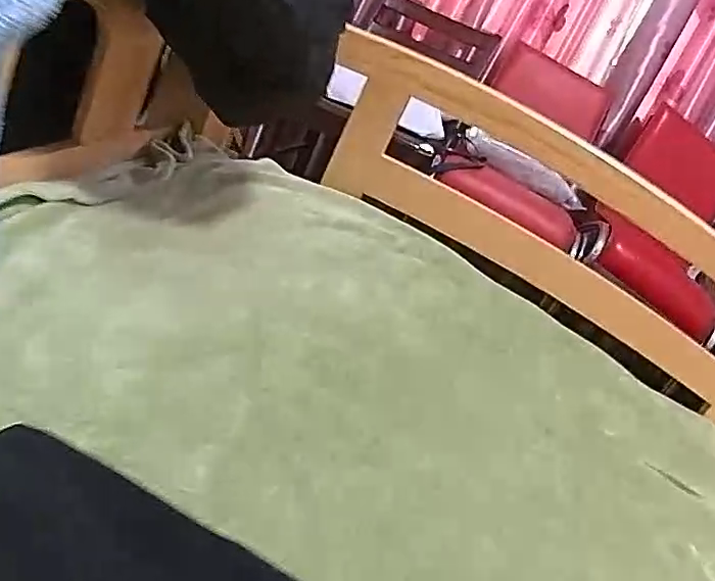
Which would the camera see as farther away: the spot at pixel x=209, y=285 or the spot at pixel x=288, y=230? spot at pixel x=288, y=230
Which would the camera see as farther away: the spot at pixel x=241, y=529 or the spot at pixel x=103, y=54? spot at pixel x=103, y=54
Which would the camera see as farther away: the spot at pixel x=463, y=391 or the spot at pixel x=57, y=329? spot at pixel x=463, y=391
depth of the spot at pixel x=511, y=244
Use inches. Just the number. 33.5
Based on this photo, what's the distance between the spot at pixel x=511, y=244 and the spot at pixel x=103, y=54? Use inches. Just the number. 22.3
Distance of the spot at pixel x=463, y=391 relative to the spot at pixel x=241, y=529? Use inches. Just the number. 11.9
